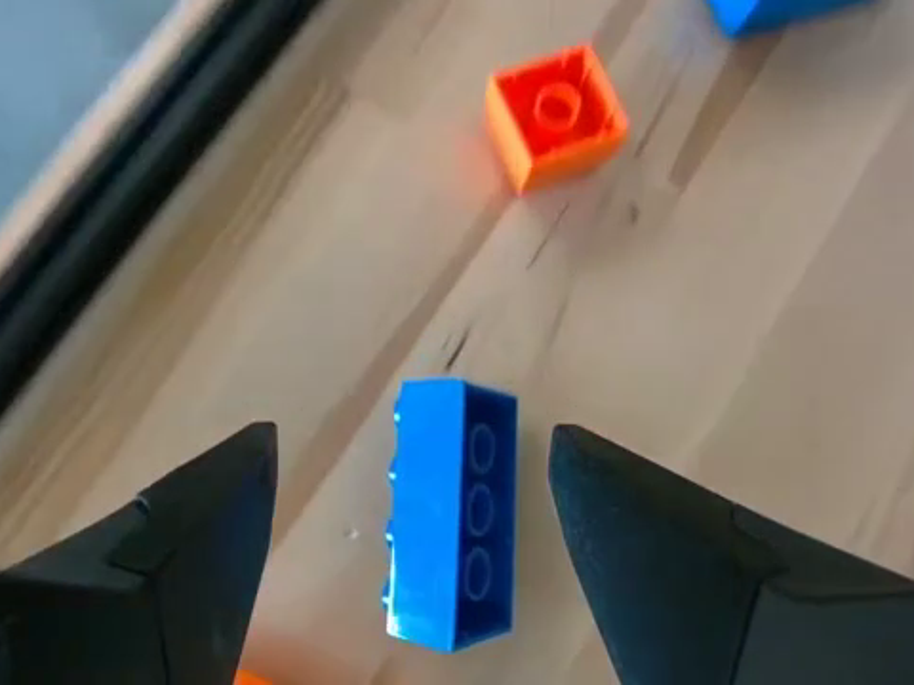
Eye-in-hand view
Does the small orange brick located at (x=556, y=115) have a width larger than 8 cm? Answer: No
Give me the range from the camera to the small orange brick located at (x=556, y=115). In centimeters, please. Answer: 18.4 cm
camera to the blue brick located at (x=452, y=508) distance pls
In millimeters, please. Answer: 149 mm
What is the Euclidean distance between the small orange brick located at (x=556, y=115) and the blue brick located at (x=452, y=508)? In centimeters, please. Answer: 12.0 cm
